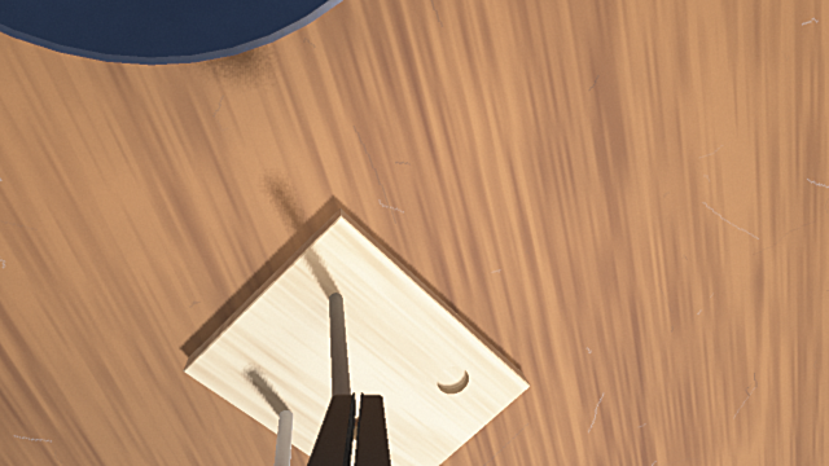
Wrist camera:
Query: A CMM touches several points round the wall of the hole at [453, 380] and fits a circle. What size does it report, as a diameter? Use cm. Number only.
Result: 1.4
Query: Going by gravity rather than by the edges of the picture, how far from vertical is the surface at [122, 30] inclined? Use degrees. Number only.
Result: 30
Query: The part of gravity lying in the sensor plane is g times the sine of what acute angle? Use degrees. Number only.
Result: 22
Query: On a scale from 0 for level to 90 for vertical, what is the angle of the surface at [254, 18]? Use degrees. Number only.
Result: 60
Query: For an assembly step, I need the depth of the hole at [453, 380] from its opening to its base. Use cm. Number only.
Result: 0.4
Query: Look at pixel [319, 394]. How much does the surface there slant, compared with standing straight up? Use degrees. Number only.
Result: 90
